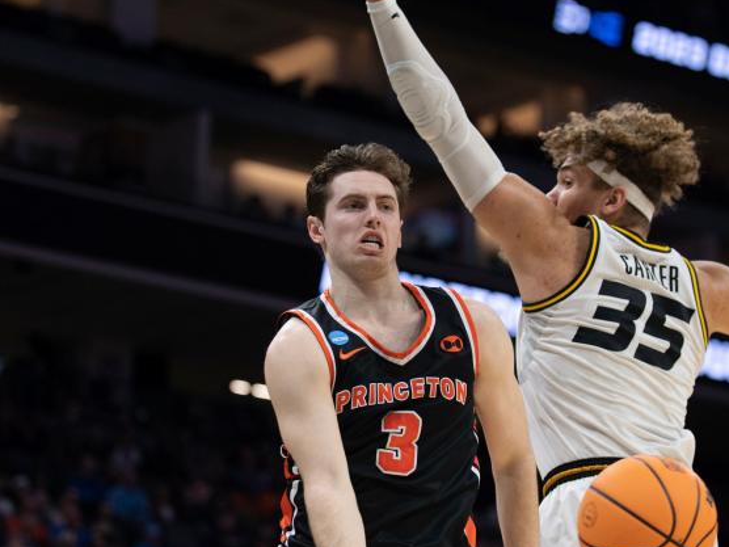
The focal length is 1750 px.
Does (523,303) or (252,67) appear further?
(252,67)

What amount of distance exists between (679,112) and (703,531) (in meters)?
31.3

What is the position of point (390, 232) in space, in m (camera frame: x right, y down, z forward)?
(0.08, -0.12, 5.14)

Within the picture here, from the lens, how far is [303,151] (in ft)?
104

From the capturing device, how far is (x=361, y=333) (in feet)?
16.5

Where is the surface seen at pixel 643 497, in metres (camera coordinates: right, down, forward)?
(0.83, 0.67, 5.21)

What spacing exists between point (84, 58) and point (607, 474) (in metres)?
23.5

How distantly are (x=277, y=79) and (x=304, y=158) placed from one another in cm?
289

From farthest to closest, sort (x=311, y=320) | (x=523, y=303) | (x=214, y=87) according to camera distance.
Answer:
(x=214, y=87), (x=523, y=303), (x=311, y=320)

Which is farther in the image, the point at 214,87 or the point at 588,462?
the point at 214,87

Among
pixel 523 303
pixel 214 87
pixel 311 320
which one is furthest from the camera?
pixel 214 87

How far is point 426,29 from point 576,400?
89.2ft

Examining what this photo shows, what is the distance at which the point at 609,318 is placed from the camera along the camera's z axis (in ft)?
18.9

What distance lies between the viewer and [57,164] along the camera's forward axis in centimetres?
2718

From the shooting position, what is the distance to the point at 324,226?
5203 mm

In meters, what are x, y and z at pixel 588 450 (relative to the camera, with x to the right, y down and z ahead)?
(0.73, 0.58, 5.69)

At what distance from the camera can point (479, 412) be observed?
17.1 ft

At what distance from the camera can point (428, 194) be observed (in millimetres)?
33494

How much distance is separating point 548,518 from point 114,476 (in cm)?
1653

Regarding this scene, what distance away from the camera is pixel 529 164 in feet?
101

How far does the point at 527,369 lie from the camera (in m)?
5.93

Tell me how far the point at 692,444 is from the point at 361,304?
1.44 m

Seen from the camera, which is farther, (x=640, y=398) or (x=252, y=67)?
(x=252, y=67)
